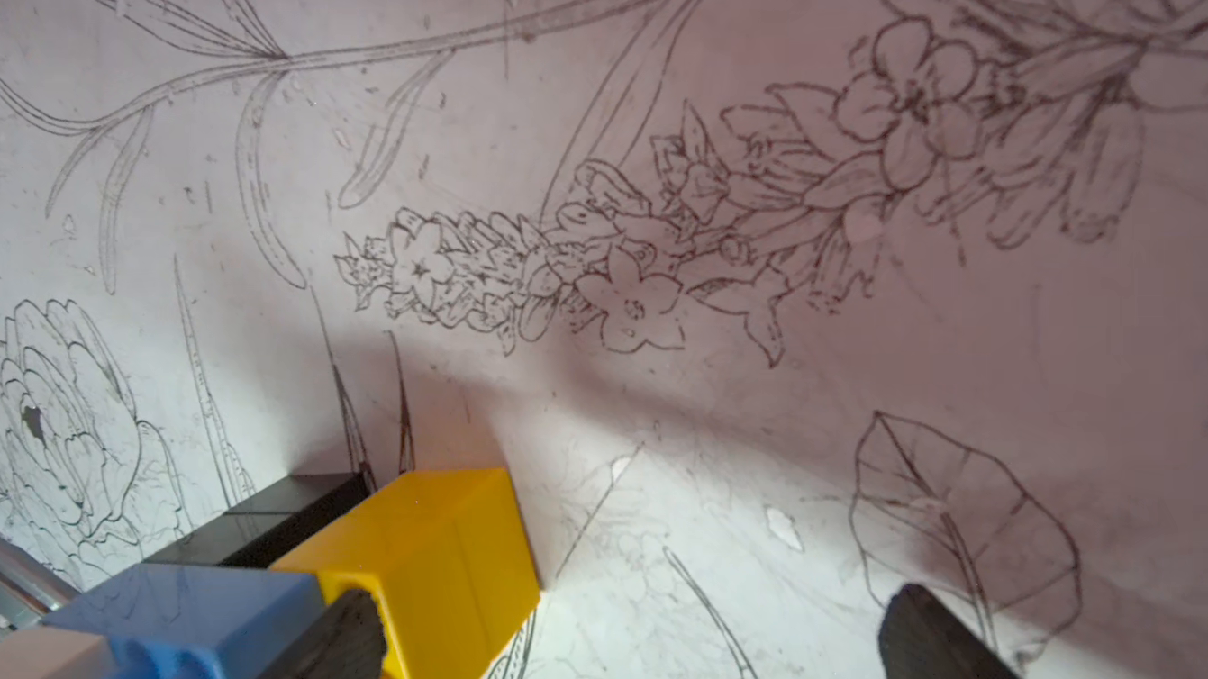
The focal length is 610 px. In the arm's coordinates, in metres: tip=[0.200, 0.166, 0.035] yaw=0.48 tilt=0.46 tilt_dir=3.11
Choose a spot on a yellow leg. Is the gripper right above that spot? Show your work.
Yellow leg: at (436, 564)
Going straight down, the gripper lands at: (694, 513)
Error right in the image ≈ -0.044 m
Error up in the image ≈ -0.007 m
Image right, in the arm's axes = (cos(yaw), sin(yaw)) = (cos(0.48), sin(0.48)) = (0.887, 0.462)
Image up, in the arm's axes = (-sin(yaw), cos(yaw)) = (-0.462, 0.887)
Move = error right · image right + error up · image up = -0.044 · (0.887, 0.462) + (-0.007) · (-0.462, 0.887) = (-0.036, -0.027) m
Target = tip + move = (0.200, 0.166) + (-0.036, -0.027) = (0.164, 0.139) m
Distance to move = √((-0.036)² + (-0.027)²) = 0.045 m
Lined up (within 0.02 m)? 0.045 ≥ 0.02, so no
